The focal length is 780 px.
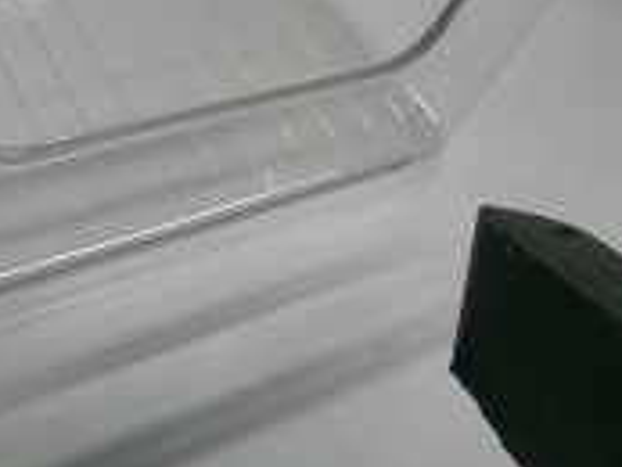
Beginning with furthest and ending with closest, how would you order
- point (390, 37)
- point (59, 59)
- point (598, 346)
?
point (390, 37)
point (59, 59)
point (598, 346)

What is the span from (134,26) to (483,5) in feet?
0.348

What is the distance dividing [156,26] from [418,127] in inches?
2.69

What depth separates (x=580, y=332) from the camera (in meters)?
0.091

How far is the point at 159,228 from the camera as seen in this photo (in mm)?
157

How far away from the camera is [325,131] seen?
18.9 centimetres

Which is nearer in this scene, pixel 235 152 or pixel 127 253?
pixel 127 253

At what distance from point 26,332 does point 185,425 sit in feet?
0.109

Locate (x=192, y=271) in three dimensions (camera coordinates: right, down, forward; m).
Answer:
(-0.024, 0.007, 0.154)

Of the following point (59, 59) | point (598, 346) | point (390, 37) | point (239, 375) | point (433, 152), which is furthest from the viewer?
point (390, 37)

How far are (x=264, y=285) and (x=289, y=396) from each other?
24 mm

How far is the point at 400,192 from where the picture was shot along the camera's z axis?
0.613 ft

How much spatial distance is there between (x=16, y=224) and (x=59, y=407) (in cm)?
3.9

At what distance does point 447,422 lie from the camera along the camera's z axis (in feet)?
0.509

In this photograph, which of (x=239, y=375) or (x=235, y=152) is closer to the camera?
(x=239, y=375)

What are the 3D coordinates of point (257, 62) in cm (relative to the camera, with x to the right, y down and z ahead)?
(-1.4, -4.1, 19.4)

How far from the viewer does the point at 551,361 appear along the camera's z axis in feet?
0.314

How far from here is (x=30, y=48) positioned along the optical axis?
0.172 metres

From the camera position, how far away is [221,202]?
16.6cm

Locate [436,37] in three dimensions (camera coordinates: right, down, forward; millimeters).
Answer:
(31, -50, 218)

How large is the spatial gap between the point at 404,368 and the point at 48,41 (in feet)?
0.349

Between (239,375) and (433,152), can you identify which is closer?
(239,375)

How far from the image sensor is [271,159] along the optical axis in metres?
0.178
